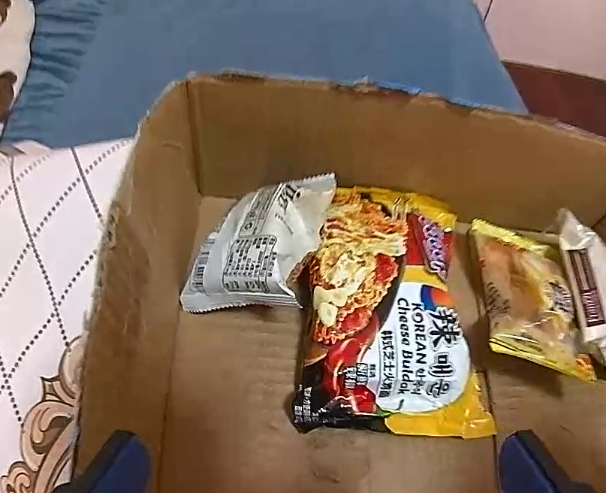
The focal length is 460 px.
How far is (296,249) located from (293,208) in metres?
0.03

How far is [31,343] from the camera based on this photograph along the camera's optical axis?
0.27 m

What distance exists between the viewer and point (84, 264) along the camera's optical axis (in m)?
0.30

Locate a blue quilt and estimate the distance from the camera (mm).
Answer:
[258,18], 1021 mm

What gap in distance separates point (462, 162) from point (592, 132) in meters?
1.77

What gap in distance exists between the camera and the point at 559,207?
0.32 meters

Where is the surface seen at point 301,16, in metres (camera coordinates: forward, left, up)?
(1.025, 0.008, 0.562)

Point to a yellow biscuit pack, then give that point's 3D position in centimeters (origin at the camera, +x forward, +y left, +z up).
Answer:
[529, 296], at (26.8, -14.3, -2.9)

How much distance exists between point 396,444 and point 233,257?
0.465 ft

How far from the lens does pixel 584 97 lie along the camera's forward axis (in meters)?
1.73

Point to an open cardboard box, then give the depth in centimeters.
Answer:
(138,273), 21.6 centimeters

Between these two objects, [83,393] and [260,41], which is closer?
[83,393]

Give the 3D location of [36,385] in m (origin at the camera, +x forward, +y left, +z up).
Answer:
(0.261, 0.180, -0.087)

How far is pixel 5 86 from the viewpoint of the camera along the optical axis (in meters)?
0.90

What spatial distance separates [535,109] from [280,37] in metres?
1.18

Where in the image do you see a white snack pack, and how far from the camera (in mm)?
[251,251], 255 mm

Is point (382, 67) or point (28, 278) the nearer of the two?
point (28, 278)

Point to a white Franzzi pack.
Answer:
(596, 288)

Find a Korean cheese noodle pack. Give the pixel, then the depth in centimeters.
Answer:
(386, 319), 25.0 centimeters

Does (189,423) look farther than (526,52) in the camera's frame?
No

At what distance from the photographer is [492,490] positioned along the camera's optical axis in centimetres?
23.1

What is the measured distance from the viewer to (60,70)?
0.96 metres

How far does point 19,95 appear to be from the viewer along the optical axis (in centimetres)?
92.1
